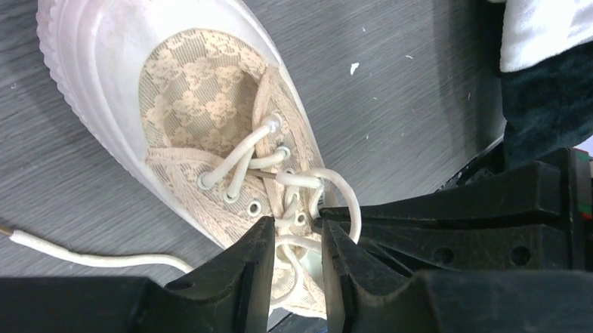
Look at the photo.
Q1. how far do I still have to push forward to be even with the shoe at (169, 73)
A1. Still 1.3 inches.

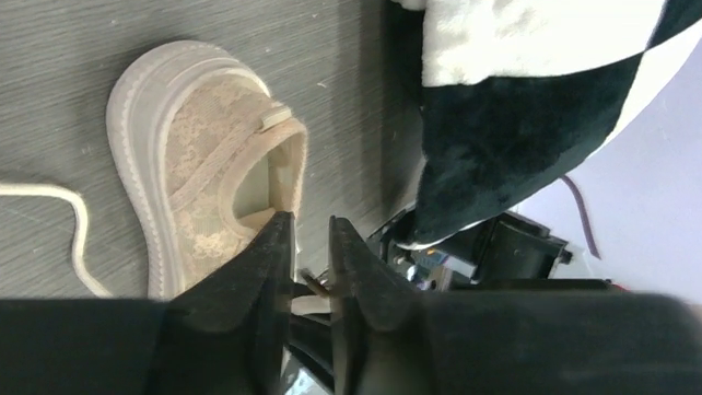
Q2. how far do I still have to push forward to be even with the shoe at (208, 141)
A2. Still 2.1 inches.

